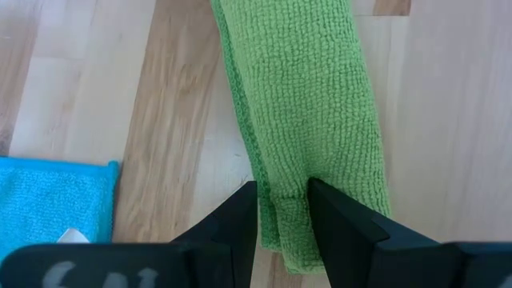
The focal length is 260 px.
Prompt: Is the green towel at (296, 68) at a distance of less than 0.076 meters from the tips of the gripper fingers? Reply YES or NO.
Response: YES

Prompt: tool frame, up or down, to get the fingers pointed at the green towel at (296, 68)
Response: up

